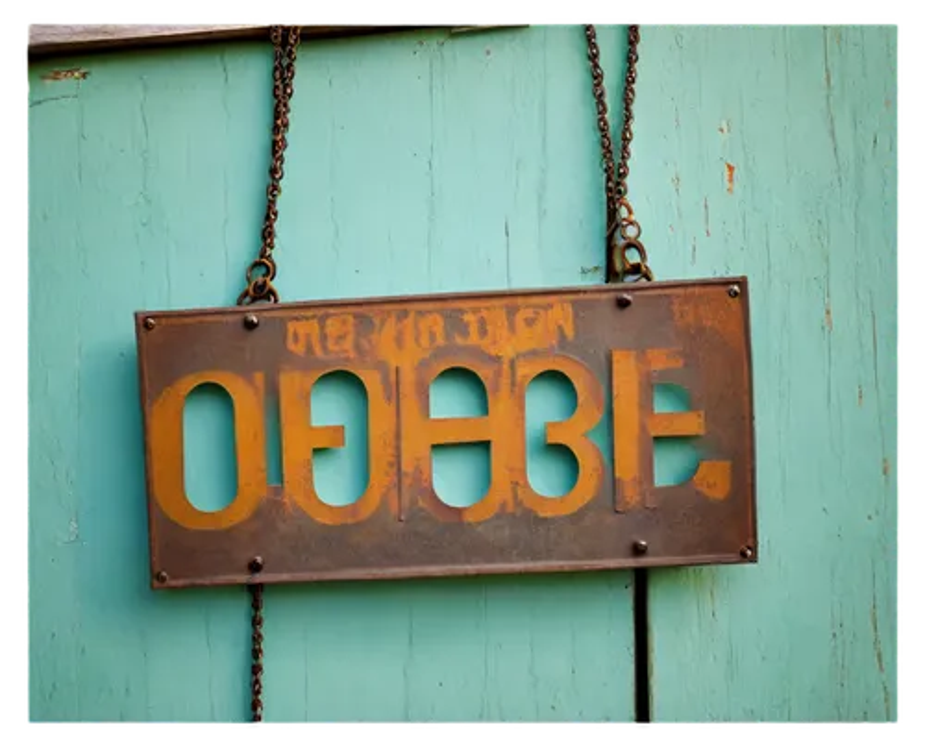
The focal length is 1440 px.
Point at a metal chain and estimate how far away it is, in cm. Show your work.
Pixel: (282, 98)
Edges: (256, 302), (289, 24)
Apparent size = sqrt((289 - 256)^2 + (302 - 24)^2) = 280 px
Actual size ≈ 15.5 cm
Distance from the camera = focal length * actual size / apparent size = 1440 * 15.5 / 280 = 79.7 cm
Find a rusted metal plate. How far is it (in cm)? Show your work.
Pixel: (407, 433)
Edges: (147, 450), (752, 417)
Apparent size = sqrt((752 - 147)^2 + (450 - 417)^2) = 606 px
Actual size ≈ 32.6 cm
Distance from the camera = focal length * actual size / apparent size = 1440 * 32.6 / 606 = 77.5 cm
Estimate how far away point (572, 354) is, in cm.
77.6
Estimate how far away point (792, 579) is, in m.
0.796
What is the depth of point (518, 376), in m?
0.775
